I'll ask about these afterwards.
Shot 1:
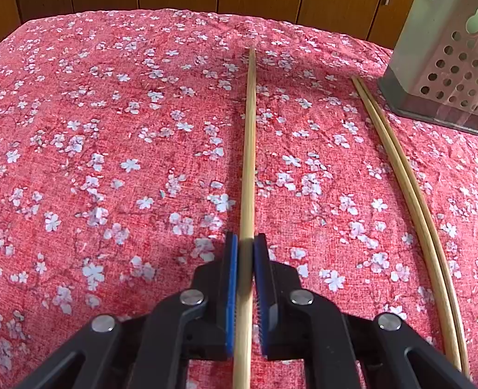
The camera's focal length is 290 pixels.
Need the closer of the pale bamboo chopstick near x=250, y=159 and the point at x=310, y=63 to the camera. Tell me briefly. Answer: The pale bamboo chopstick near x=250, y=159.
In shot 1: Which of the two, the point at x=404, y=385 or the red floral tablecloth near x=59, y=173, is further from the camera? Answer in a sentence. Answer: The more distant is the red floral tablecloth near x=59, y=173.
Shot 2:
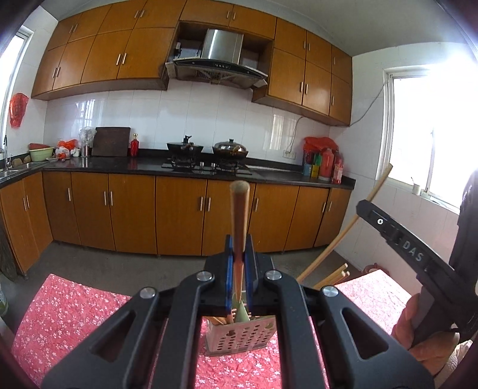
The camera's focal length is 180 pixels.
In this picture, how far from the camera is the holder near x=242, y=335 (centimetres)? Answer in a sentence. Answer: I'd say 24.7 cm.
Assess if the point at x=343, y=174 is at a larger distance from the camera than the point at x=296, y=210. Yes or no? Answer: yes
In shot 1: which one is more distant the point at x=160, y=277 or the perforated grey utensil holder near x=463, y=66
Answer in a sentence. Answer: The perforated grey utensil holder near x=463, y=66 is farther.
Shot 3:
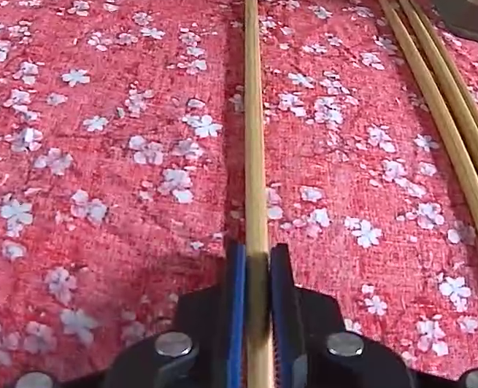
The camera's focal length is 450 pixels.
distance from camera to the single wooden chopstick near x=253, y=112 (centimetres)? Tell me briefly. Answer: About 16.5 cm from the camera.
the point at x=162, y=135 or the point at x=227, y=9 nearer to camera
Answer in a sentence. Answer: Pretty sure it's the point at x=162, y=135.
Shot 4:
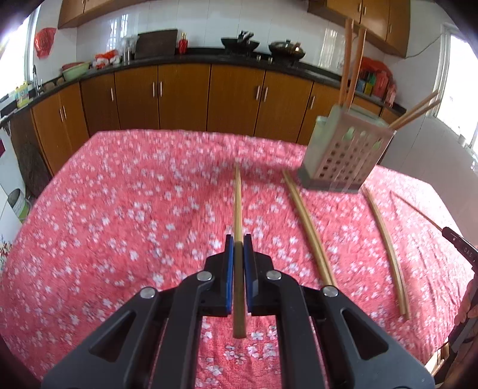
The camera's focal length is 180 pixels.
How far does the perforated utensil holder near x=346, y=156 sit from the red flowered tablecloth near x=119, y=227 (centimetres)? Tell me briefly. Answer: 32.9 cm or so.
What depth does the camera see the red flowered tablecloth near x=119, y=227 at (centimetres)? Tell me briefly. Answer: Depth: 18.7 cm.
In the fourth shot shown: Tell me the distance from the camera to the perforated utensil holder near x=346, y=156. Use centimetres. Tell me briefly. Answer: 24.1 cm from the camera.
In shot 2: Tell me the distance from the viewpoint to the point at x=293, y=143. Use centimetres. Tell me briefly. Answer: 203.2 cm or so.
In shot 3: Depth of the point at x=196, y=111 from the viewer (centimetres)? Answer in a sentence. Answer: I'd say 16.6 cm.
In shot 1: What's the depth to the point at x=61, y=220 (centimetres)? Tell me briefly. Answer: Maybe 12.8 cm.
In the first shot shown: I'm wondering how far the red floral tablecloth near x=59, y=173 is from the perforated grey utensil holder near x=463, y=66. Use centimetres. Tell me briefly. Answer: roughly 30.6 cm
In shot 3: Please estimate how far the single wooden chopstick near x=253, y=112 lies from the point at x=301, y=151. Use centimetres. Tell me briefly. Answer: ~2.3 cm
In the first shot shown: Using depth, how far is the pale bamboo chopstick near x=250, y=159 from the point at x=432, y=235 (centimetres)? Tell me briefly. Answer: Straight line: 12.0 cm.
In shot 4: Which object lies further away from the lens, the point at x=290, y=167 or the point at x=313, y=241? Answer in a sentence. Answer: I'd go with the point at x=290, y=167.
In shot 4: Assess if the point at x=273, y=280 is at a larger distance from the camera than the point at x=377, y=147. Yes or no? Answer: no
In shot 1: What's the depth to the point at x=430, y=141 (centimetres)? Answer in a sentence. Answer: It's 19.9 cm away.
